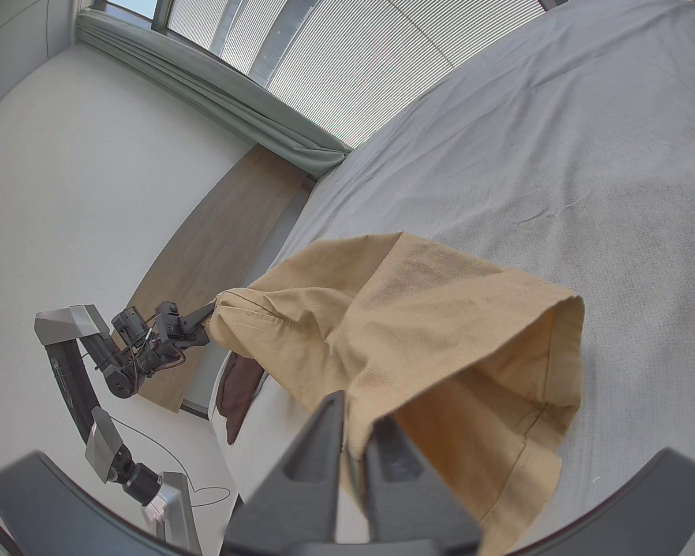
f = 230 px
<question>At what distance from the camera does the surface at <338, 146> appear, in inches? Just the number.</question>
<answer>47.3</answer>
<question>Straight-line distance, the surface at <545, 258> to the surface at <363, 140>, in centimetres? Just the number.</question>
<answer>129.2</answer>
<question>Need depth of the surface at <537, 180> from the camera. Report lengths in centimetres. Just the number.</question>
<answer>18.7</answer>
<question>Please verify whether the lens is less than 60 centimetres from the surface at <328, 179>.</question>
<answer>No.</answer>
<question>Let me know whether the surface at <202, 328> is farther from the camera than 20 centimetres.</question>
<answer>Yes.</answer>
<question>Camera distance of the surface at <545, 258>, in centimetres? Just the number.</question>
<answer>15.3</answer>
